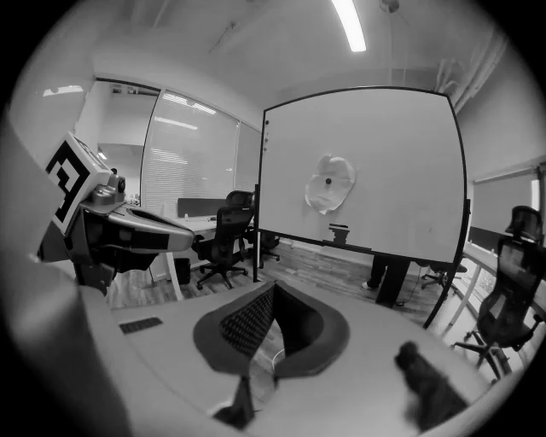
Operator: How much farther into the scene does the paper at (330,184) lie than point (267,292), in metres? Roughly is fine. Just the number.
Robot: 0.53
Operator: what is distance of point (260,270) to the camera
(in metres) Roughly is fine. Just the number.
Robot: 1.92
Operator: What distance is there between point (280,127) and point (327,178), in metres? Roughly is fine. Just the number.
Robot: 0.47
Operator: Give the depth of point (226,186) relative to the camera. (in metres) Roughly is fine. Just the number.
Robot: 2.01
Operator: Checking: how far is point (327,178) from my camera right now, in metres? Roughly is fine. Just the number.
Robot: 0.62
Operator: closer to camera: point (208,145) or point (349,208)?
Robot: point (349,208)
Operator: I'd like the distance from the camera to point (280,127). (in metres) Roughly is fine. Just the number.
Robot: 0.75
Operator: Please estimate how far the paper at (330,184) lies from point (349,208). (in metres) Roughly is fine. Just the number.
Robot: 0.16
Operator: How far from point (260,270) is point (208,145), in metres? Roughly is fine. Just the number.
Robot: 2.08
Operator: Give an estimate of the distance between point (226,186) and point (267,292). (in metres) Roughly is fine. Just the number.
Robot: 2.15
